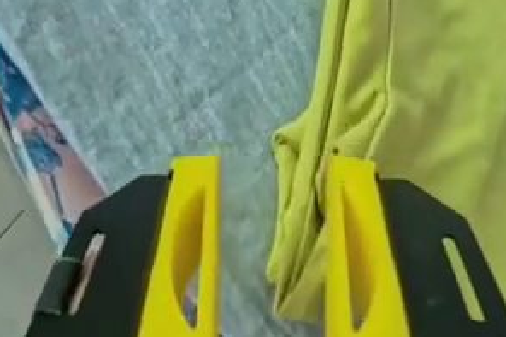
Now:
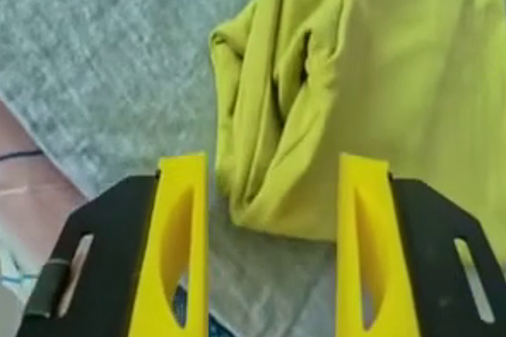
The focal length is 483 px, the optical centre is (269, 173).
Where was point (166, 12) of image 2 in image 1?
[238, 115]
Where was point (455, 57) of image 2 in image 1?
[504, 151]
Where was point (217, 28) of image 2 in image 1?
[280, 129]
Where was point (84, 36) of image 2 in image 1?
[168, 135]
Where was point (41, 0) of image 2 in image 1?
[135, 103]
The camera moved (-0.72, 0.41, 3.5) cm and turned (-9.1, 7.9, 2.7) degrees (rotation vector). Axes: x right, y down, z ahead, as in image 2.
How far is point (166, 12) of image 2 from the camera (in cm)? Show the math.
In image 1: (238, 115)
Lens distortion: too large to triangulate
Depth by eye ≈ 21.6 cm
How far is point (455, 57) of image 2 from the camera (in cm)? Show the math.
In image 1: (504, 151)
Lens distortion: too large to triangulate
Depth by eye ≈ 39.4 cm
